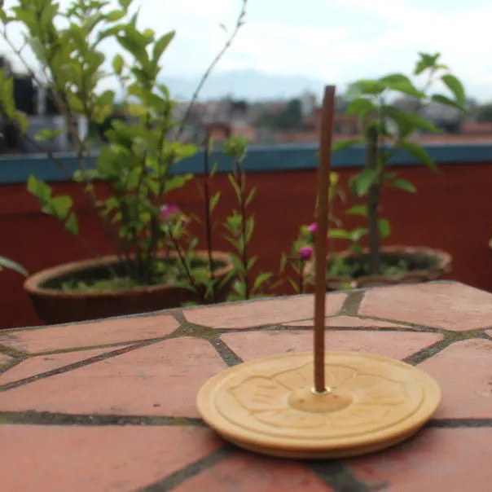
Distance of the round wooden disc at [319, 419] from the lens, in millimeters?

Depth: 409 mm.

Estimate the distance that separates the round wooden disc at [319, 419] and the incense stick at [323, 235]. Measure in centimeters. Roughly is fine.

roughly 8 cm

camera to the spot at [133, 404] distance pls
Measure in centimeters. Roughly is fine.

Roughly 44 cm from the viewpoint.

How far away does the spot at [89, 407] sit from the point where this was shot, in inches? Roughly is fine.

The camera is 17 in from the spot at [89, 407].

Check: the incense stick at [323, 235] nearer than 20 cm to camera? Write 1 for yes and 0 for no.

0

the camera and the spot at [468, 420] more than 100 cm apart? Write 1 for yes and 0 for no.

0

